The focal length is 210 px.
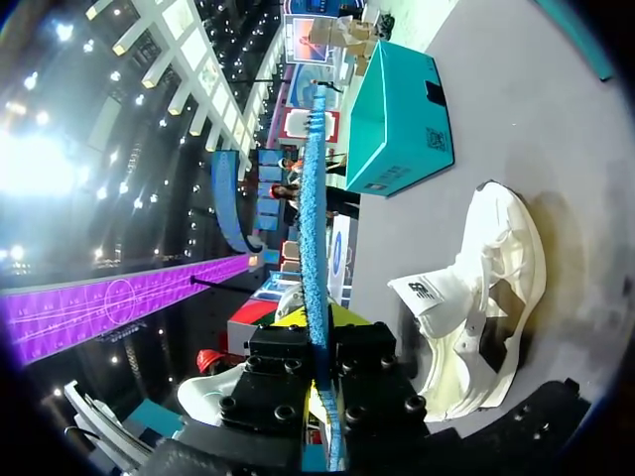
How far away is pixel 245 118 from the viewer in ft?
23.676

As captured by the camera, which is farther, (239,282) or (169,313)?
(239,282)

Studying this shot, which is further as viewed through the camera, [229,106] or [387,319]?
[229,106]

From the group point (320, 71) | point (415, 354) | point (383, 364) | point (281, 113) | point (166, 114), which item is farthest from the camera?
point (281, 113)

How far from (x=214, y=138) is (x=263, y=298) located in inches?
227.71

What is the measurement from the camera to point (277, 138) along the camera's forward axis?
747.1cm

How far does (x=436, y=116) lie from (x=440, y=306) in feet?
1.122

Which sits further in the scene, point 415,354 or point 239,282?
point 239,282

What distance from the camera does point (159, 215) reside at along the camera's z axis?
16.041 feet

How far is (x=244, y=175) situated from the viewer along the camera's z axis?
740.5 centimetres

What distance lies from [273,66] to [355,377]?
10.234m

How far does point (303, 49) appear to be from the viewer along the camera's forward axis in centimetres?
531.2

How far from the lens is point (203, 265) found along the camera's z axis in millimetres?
7139

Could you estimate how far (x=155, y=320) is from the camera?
4484mm

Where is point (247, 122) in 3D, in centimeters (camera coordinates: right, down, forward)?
(-297.1, -420.6, 728.2)

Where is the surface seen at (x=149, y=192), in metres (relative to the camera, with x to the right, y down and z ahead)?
(-4.800, -0.975, 4.339)

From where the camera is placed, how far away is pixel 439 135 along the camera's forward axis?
31.0 centimetres

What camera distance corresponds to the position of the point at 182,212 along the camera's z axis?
591.5cm

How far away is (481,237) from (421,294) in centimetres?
10.1

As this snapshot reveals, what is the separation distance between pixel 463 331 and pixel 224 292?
26.534 feet

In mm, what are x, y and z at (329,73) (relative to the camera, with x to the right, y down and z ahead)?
(278, -5527, 6089)

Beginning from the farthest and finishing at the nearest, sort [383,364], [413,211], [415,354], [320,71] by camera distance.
[320,71], [413,211], [415,354], [383,364]

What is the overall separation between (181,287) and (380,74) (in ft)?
26.543
